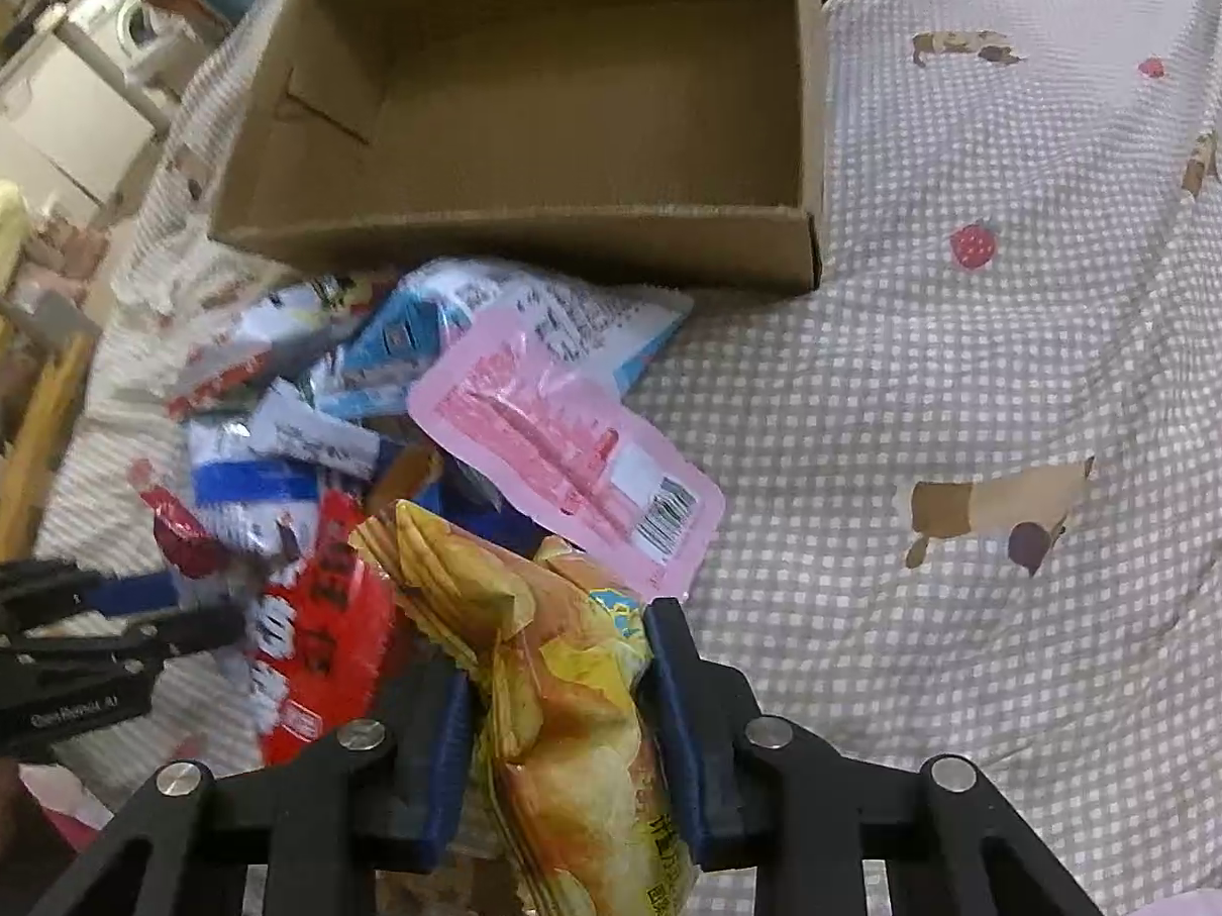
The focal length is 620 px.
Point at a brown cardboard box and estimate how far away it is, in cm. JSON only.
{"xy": [581, 77], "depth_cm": 29.4}
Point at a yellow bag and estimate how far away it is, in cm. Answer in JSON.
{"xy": [547, 637], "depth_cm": 9.2}
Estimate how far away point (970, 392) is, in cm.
18.9
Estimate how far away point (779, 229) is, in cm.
17.4
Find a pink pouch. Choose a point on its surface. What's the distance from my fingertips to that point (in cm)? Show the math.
Where the fingertips would meet: pixel (569, 632), depth ≈ 12.9 cm
Pink pouch: pixel (558, 446), depth ≈ 20.1 cm
Forward = object depth − fingertip depth = 20.1 − 12.9 = 7.2 cm
Right of the fingertips ≈ -0.3 cm
Down from the fingertips ≈ -4.1 cm
Distance = √(forward² + right² + down²) = √(7.2² + (-0.3)² + (-4.1)²) = 8.3 cm
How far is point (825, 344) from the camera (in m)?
0.22
